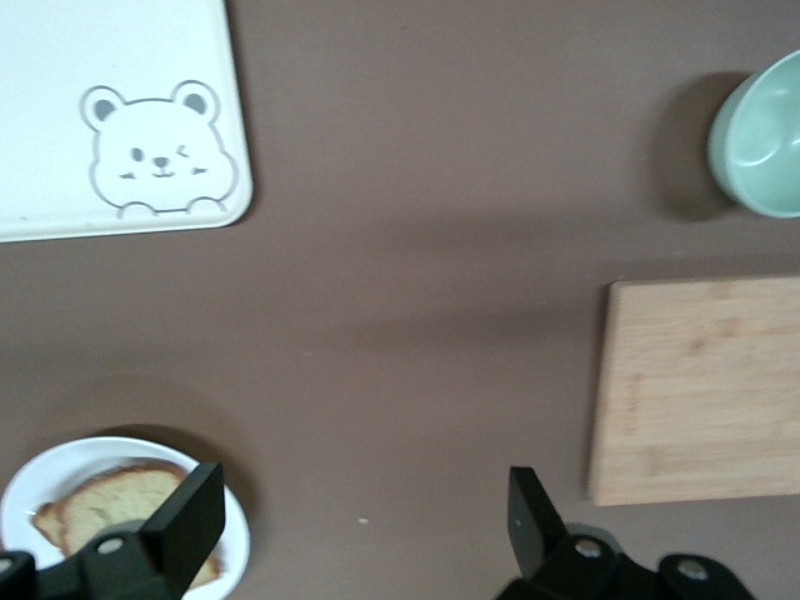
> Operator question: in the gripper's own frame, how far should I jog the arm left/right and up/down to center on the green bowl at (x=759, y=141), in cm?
right by 30.7; up by 16.4
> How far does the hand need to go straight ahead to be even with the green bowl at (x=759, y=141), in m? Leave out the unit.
0.248
